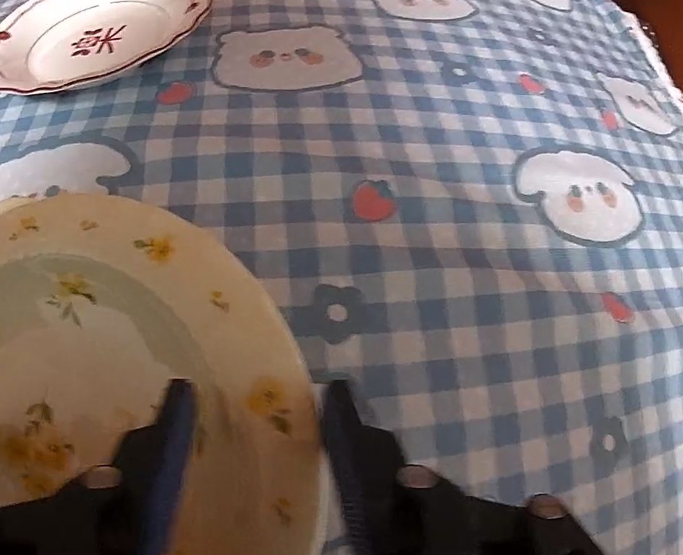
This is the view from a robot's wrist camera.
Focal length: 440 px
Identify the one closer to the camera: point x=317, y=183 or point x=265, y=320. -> point x=265, y=320
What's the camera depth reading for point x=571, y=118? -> 29.1 centimeters
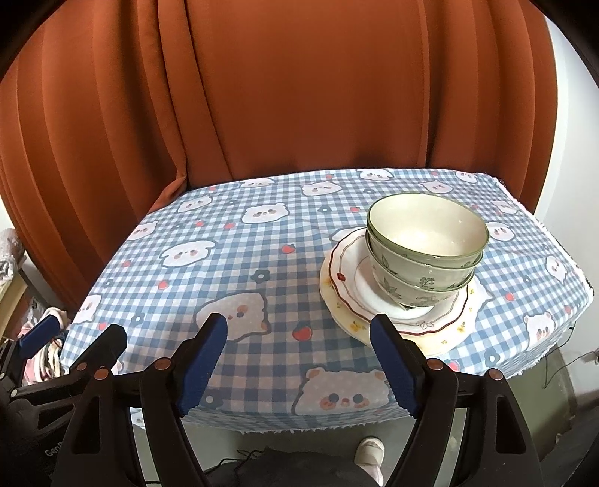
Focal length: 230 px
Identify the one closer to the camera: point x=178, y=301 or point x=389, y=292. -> point x=389, y=292
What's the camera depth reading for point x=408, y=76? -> 41.1 centimeters
